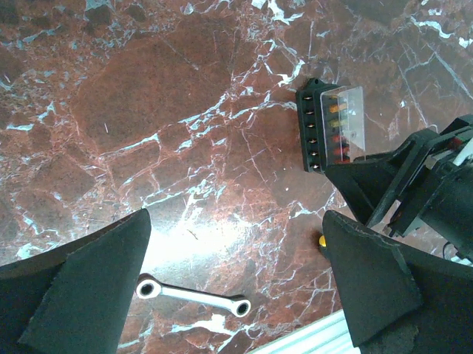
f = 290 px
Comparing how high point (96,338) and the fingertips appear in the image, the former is lower.
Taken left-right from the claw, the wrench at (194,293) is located 38 mm left.
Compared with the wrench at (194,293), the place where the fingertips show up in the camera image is higher.
